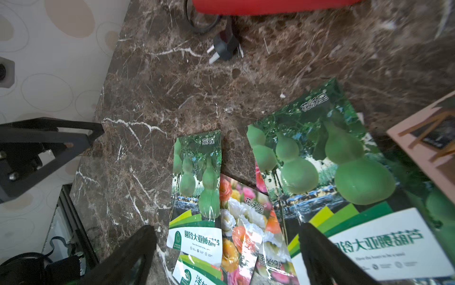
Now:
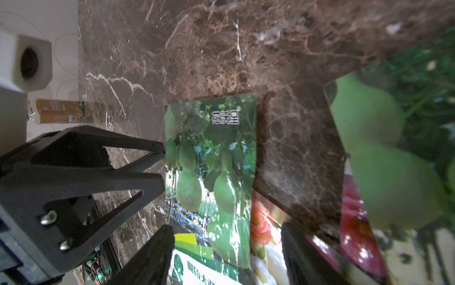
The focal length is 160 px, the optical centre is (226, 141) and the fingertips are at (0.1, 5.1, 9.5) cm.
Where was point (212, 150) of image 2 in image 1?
[202, 158]
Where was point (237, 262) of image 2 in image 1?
[214, 216]
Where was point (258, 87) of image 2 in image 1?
[225, 128]
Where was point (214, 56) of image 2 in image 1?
[205, 115]
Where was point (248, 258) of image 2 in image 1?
[219, 211]
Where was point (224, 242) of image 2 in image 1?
[207, 207]
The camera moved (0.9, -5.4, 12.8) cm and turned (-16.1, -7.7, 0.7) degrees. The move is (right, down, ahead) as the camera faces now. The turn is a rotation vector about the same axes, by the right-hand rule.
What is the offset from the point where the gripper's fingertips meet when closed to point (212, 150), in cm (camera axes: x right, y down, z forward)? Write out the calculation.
Match in image 1: (202, 158)
Lens distortion: small, but non-square pixels can throw off triangulation
Estimated depth ≈ 12.7 cm
Right of the camera = (x − centre x) × depth / focal length = (212 − 226) × 12.7 / 160 = -1.1 cm
Down from the camera = (y − centre y) × depth / focal length = (150 − 141) × 12.7 / 160 = 0.7 cm
Offset = (right, down, depth) − fingertips = (-1.1, 0.7, 12.7) − (0.1, 5.1, 9.5) = (-1.2, -4.4, 3.2) cm
Would the fingertips close on that exact spot? no
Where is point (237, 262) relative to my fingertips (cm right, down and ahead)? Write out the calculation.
Match in image 1: (214, 216)
Lens distortion: small
Without the rotation = (214, 216) rotated by (16.1, 7.7, -0.7) degrees = (236, 166)
Shift in y = 166 − 262 = -96 px
Pixels from centre = 166 − 141 = 25 px
Depth = (focal length × move down − pixels from centre × move ahead) / shift = (160 × (-5.4) − 25 × 12.8) / (-96) = (-864 − 320) / (-96) = -1184 / (-96) = 12.3 cm
Right of the camera ≈ 0.9 cm
Down from the camera ≈ 8.7 cm
Offset = (right, down, depth) − fingertips = (0.9, 8.7, 12.3) − (0.1, 5.1, 9.5) = (0.8, 3.6, 2.8) cm
Would the fingertips close on that exact spot? no
